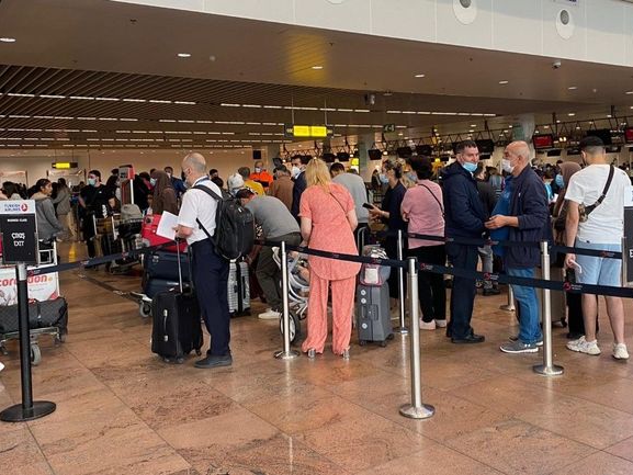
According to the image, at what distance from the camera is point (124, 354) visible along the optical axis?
6.13 m

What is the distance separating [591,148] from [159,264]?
4759 mm

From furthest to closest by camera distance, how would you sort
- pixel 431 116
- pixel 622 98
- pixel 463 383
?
pixel 431 116, pixel 622 98, pixel 463 383

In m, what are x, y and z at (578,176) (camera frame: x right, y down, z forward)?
(2.05, -0.48, 5.06)

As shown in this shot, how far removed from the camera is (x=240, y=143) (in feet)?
131

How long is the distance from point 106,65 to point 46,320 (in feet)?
25.2

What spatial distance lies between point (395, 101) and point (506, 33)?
9.98 meters

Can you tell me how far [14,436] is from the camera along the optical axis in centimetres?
421

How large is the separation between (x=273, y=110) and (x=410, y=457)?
1998cm

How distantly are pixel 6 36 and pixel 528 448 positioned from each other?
956 centimetres

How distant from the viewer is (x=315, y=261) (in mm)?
5633

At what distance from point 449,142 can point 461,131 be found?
140 inches

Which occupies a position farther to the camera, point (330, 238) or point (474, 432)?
point (330, 238)

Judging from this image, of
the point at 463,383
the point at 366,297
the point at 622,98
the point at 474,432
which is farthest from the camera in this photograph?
the point at 622,98

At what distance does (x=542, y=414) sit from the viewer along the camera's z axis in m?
4.04

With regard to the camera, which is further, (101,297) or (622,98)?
(622,98)

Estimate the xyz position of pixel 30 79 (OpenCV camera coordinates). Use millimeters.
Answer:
(-6417, -3548, 15148)

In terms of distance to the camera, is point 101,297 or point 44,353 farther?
point 101,297

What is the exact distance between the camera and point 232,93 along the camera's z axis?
1813 cm

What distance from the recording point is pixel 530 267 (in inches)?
211

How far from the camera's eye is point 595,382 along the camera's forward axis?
460cm

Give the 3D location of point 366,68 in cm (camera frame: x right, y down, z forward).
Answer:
(101, -337, 1308)

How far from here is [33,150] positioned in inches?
1616
